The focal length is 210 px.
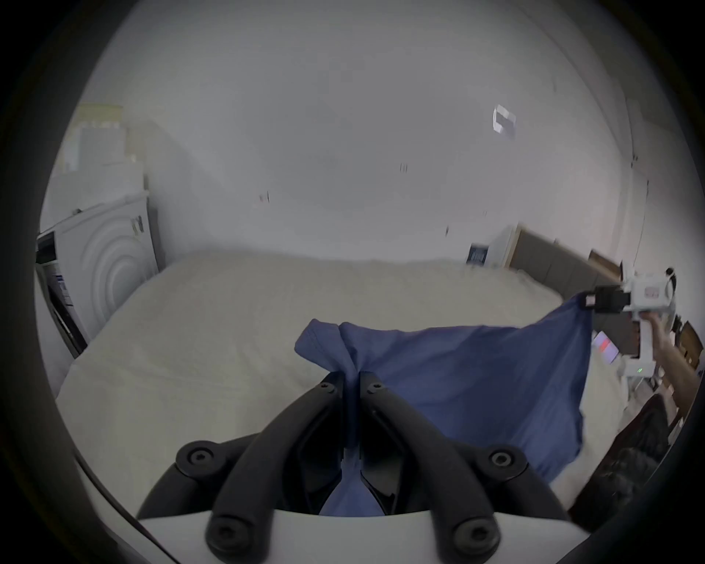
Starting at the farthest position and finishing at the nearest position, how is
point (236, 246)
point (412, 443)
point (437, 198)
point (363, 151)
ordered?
point (437, 198), point (236, 246), point (363, 151), point (412, 443)

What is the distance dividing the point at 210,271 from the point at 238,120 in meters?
0.681

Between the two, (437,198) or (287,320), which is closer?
(287,320)

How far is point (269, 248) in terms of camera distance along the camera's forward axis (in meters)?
0.964

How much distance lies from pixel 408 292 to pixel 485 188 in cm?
90.6

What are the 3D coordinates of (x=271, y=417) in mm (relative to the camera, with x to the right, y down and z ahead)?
(-138, 227, 286)

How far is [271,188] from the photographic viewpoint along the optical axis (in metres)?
0.839

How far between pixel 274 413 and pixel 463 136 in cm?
138.4

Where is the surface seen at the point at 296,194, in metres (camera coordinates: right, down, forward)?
(-0.256, -0.405, 0.875)

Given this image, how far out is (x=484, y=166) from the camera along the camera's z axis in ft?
3.143

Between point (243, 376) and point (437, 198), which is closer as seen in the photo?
point (243, 376)

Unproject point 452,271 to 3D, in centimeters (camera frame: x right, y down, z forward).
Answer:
(51.9, -5.6, 100.5)

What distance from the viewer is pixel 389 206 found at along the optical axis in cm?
98.5

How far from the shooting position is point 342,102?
705 mm

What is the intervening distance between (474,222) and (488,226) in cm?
13.4

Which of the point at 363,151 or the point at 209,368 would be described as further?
the point at 363,151

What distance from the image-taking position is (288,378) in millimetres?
367

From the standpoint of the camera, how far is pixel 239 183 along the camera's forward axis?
31.21 inches

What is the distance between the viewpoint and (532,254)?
3.278 ft

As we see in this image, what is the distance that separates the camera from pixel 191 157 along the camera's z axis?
0.666 meters

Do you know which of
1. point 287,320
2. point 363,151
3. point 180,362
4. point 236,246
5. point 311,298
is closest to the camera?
point 180,362

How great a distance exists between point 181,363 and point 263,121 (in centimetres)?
95.1

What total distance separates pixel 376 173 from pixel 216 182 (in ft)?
2.494
